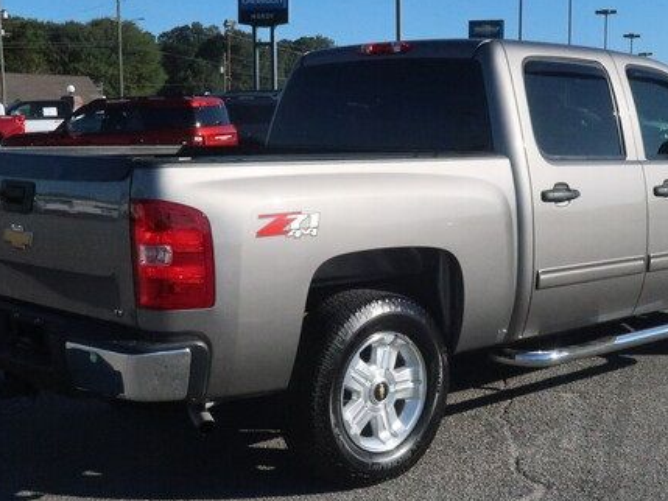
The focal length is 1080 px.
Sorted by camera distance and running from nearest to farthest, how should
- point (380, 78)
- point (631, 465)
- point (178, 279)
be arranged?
point (178, 279)
point (631, 465)
point (380, 78)

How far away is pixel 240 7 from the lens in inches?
1767

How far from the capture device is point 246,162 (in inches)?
166

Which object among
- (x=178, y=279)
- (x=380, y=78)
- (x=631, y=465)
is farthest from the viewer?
(x=380, y=78)

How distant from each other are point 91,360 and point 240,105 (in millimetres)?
20260

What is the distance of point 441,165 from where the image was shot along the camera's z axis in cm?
480

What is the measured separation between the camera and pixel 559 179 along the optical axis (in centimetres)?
527

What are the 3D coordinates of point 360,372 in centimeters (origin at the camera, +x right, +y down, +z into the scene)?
(11, 53, 464)

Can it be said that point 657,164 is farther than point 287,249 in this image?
Yes

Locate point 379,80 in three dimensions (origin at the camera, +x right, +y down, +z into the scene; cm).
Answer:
(24, -92, 584)

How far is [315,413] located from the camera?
4.42 m

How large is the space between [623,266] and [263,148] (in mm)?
2161

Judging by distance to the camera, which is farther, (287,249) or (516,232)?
(516,232)

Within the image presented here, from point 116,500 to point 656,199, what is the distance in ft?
10.6

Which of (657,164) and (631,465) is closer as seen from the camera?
(631,465)

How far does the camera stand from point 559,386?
247 inches

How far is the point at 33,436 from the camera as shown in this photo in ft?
18.2

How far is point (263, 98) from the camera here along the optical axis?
24.7 metres

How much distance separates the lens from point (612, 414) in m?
5.70

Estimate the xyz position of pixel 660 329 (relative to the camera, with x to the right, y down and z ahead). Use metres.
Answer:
(1.84, 0.44, 6.01)

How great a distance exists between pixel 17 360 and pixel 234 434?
1.32 meters

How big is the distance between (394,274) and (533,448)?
1136 mm

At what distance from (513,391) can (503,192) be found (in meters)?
1.61
